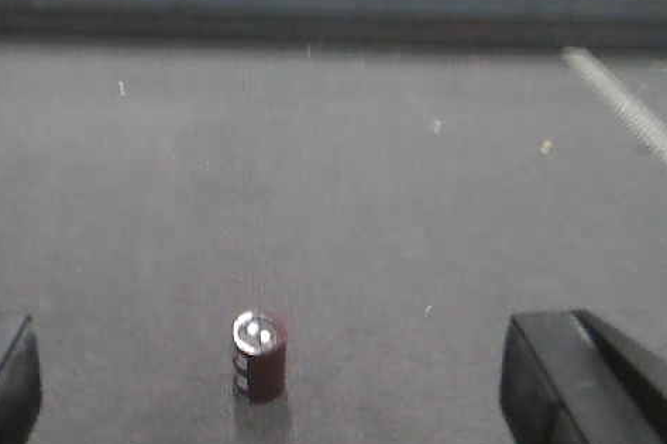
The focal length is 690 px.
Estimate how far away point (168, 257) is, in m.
0.515
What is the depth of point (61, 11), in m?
0.817
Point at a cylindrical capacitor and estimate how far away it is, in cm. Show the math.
Pixel: (257, 358)
Endpoints: (259, 313), (259, 403)
Apparent span = 403 - 313 = 90 px
True span ~ 5.2 cm
Depth = focal length * true span / apparent span = 690 * 5.2 / 90 = 39.9 cm
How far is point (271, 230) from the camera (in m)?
0.546
